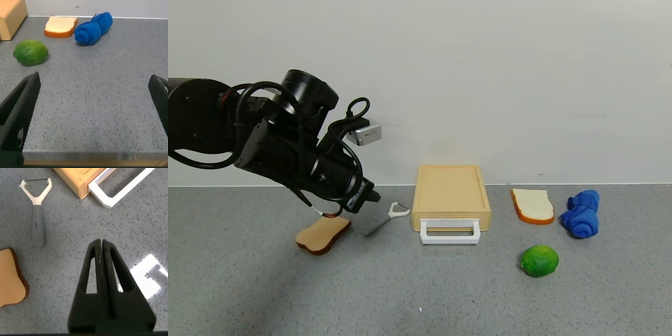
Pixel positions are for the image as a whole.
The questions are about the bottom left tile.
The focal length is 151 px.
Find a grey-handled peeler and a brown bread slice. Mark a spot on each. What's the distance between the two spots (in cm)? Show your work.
Grey-handled peeler: at (36, 210), depth ~ 30.9 cm
Brown bread slice: at (0, 284), depth ~ 30.9 cm
Difference across the image ~ 17.2 cm
Depth difference = 30.9 - 30.9 = 0.0 cm
Total distance = sqrt(difference across the image**2 + depth difference**2) = sqrt(17.2**2 + 0.0**2) = 17.2 cm
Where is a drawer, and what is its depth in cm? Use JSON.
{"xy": [77, 179], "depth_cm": 24.3}
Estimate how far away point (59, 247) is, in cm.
32.6
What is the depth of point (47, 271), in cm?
32.8
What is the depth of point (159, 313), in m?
0.329
